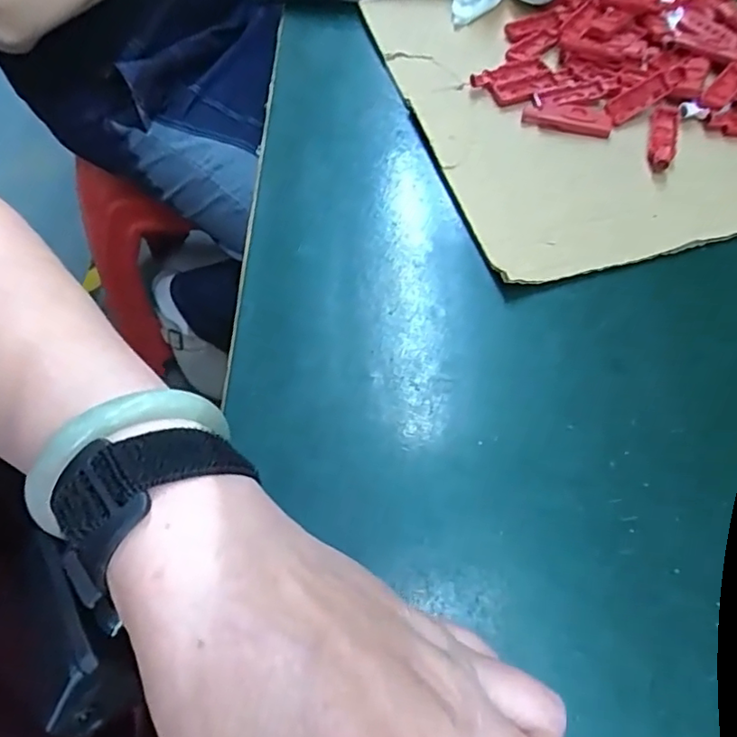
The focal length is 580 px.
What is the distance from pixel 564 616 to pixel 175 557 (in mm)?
158

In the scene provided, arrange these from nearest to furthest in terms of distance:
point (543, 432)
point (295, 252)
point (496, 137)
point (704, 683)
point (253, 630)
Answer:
point (253, 630) < point (704, 683) < point (543, 432) < point (295, 252) < point (496, 137)

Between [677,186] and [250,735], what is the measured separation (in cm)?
36.0

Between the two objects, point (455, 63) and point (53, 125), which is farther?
point (53, 125)

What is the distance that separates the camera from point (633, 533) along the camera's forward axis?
0.829ft

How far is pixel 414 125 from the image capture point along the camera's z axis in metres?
0.39

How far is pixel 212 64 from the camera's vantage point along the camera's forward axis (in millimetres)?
653

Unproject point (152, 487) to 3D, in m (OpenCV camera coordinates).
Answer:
(-0.064, 0.035, 0.173)

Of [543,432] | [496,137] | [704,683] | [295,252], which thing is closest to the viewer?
[704,683]

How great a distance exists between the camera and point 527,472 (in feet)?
0.88

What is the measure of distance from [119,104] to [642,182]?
1.751 ft

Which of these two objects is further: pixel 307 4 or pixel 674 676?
pixel 307 4

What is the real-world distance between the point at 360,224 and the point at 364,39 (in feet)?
0.63

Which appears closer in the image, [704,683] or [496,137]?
[704,683]

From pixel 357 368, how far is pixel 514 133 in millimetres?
205

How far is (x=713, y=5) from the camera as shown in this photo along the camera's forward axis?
433 mm

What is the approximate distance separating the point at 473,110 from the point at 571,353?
0.20 meters

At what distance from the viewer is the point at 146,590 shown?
0.16 m

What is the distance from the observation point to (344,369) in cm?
29.4

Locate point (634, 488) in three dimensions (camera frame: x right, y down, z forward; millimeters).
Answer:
(120, 54, 263)

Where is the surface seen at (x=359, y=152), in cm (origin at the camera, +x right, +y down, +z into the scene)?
(-0.6, -14.0, 37.9)

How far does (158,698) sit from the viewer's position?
160mm

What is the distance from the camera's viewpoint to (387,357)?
0.979 ft
